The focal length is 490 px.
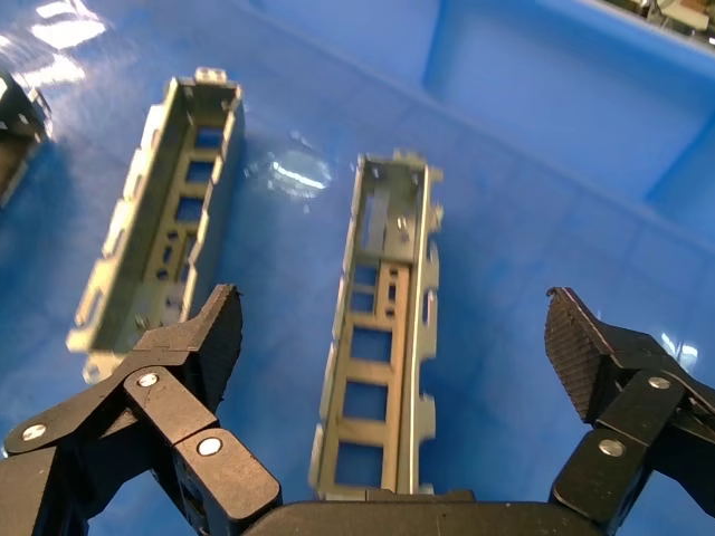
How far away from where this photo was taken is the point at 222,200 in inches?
8.12

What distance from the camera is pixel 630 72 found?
20.1cm

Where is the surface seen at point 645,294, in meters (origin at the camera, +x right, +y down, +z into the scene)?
(0.130, 0.012, 0.216)

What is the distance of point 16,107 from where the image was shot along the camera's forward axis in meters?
0.208

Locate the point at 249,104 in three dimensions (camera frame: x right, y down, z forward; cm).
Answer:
(-5.5, -8.3, 24.9)

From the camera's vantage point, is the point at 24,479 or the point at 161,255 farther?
the point at 161,255

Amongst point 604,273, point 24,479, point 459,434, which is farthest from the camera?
point 604,273

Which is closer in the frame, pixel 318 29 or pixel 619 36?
pixel 619 36

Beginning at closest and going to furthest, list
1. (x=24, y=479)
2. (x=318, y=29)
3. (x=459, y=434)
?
1. (x=24, y=479)
2. (x=459, y=434)
3. (x=318, y=29)

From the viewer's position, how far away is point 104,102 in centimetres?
23.6

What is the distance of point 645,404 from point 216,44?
0.874ft

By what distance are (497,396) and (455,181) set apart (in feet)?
0.347

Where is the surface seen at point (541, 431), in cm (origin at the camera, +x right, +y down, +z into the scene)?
(7.1, 6.4, 18.6)

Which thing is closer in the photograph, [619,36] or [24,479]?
[24,479]

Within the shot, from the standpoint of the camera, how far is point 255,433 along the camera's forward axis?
17.5 centimetres

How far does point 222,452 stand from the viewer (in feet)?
0.264

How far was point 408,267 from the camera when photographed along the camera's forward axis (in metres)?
0.200

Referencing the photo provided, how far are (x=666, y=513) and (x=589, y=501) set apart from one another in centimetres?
14.3

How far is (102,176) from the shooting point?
21.7 centimetres

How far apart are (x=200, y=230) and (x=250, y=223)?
0.036 meters

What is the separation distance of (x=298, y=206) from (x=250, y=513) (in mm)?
168

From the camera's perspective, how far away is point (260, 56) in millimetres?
267

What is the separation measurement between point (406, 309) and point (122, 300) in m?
0.104
